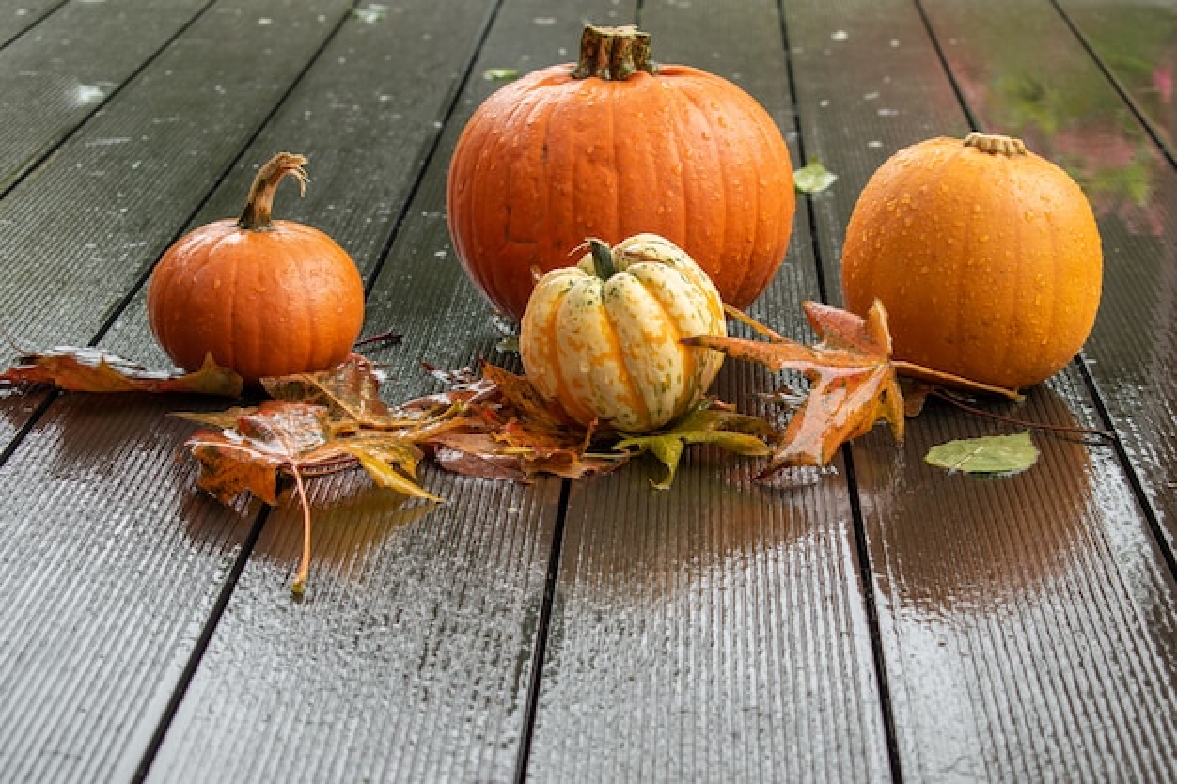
Prompt: Camera-to-large orange pumpkin near (621, 173) range? Report lengths in m. Format: JSON
Response: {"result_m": 1.32}

Prompt: Camera-to-leaf stem near (305, 534) range? Report lengths in m. Format: JSON
Response: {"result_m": 1.15}

Prompt: Camera-to-spot at pixel (980, 548) range? Report lengths in m. Format: JSON
Response: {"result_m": 1.15}

Prompt: Camera-to-curved dry stem near (269, 187) range? Report lengths in m. Format: JSON
Response: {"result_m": 1.30}

Prompt: Camera-to-green leaf near (702, 433) range? Report lengths in m. Format: JSON
Response: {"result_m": 1.23}

Prompt: Camera-to-orange autumn leaf near (831, 380) range? Report lengths in m. Format: JSON
Response: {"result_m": 1.22}

